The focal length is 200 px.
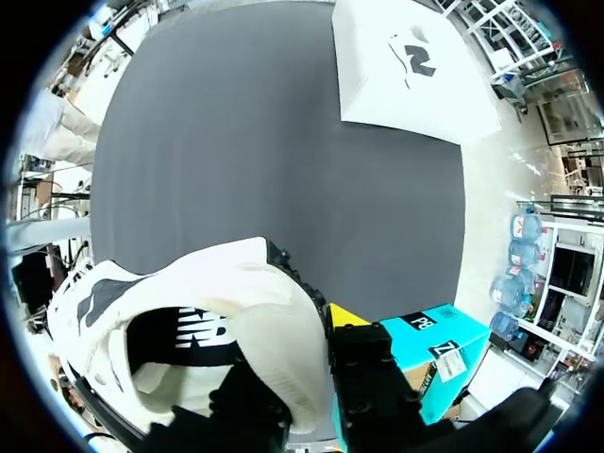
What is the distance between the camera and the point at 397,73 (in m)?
0.320

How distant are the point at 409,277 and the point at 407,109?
35.8cm

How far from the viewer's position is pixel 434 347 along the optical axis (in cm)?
25.0

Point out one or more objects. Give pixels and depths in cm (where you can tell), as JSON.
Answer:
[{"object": "sneaker", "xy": [190, 322]}, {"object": "teal shoebox", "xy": [425, 341], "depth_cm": 27.4}]

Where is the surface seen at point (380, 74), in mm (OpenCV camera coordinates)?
(142, -349, 317)

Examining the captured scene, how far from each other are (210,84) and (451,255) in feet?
2.135

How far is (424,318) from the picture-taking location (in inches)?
13.85

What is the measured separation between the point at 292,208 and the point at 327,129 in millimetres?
155

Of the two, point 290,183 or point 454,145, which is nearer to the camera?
point 290,183

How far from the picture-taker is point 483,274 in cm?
40.3

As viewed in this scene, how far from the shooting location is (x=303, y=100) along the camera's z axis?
31.1 centimetres

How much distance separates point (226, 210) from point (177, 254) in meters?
0.135

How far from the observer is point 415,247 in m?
0.365

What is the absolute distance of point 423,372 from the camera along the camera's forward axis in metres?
0.411

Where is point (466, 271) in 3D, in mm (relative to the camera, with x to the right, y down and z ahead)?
(382, 99, 392)

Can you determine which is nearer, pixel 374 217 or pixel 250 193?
pixel 250 193

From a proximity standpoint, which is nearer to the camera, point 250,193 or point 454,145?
point 250,193

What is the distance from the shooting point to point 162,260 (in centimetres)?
30.7
